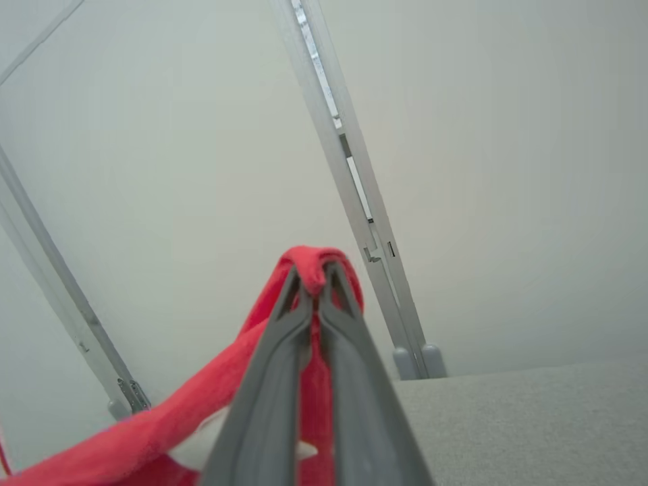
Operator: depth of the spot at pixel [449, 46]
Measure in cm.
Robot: Maybe 56.8 centimeters.
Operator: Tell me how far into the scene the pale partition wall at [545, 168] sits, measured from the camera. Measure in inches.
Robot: 23.5 inches.
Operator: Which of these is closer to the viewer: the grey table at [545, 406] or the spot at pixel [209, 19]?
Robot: The grey table at [545, 406] is closer.
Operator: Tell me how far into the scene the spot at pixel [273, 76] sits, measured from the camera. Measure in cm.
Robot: The spot at pixel [273, 76] sits about 65.3 centimeters away.
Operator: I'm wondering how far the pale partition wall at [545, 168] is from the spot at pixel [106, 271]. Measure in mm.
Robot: Looks like 1126 millimeters.
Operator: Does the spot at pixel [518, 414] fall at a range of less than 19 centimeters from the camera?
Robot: no
